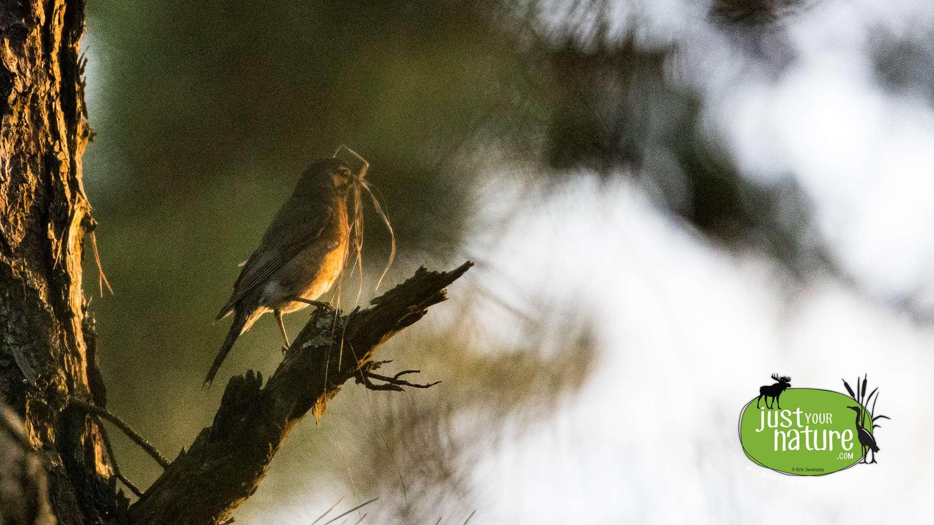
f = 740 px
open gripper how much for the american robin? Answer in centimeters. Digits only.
7.4
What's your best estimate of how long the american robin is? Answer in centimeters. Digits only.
22.5
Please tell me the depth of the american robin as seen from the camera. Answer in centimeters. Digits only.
69.1
